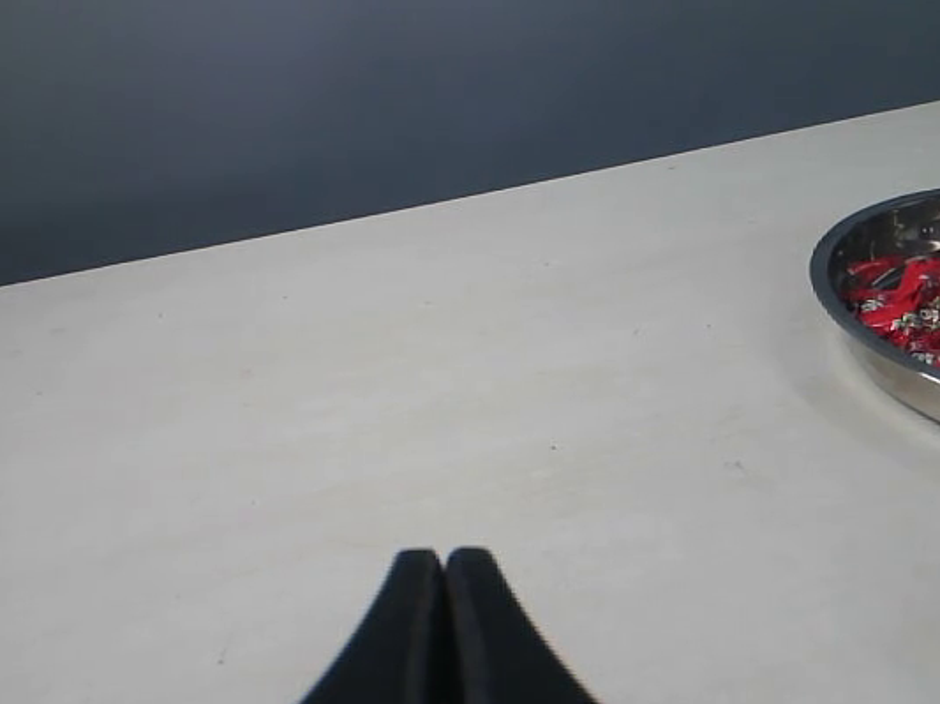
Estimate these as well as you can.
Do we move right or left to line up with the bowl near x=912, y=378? Right.
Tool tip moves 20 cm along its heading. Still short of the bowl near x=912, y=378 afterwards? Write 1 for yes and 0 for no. 1
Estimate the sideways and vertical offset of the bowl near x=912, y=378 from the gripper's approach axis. Right 21.4 cm, down 6.4 cm.
